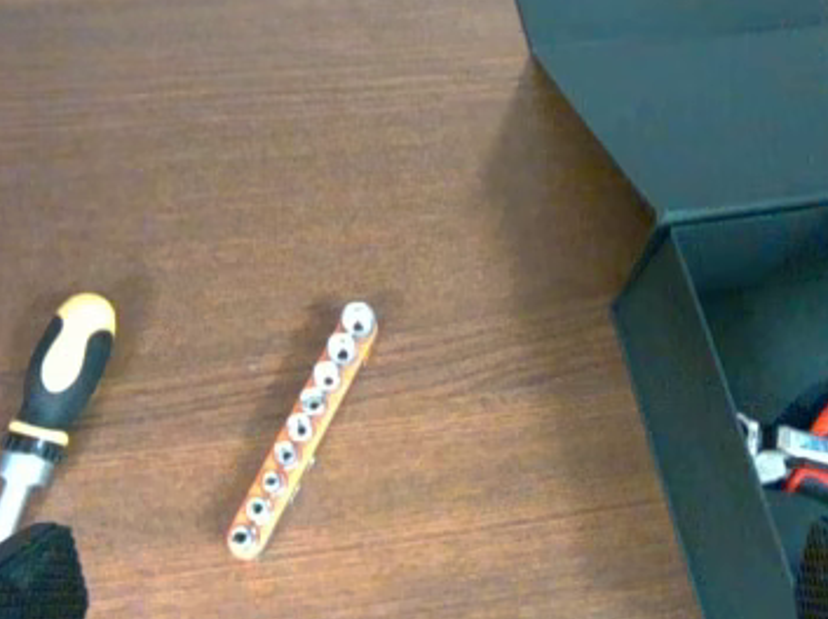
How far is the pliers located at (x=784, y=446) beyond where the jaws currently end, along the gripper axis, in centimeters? 20.6 centimeters
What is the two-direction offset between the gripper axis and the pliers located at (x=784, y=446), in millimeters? right: 153 millimeters, then down: 141 millimeters
